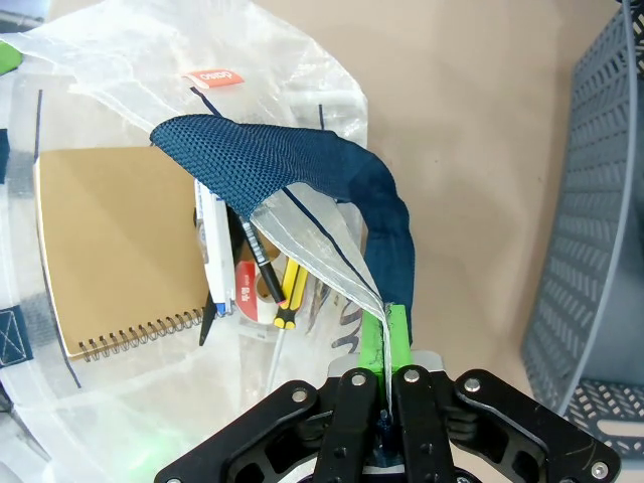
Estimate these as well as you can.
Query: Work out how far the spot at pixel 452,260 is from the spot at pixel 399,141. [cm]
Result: 8.4 cm
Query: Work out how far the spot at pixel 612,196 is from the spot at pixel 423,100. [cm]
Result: 13.7 cm
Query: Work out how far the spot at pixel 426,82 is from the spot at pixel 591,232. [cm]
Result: 14.1 cm
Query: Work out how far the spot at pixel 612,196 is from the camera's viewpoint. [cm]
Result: 11.9 cm
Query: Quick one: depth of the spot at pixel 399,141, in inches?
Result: 9.0 in
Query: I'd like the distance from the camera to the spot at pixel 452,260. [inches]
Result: 9.0 in
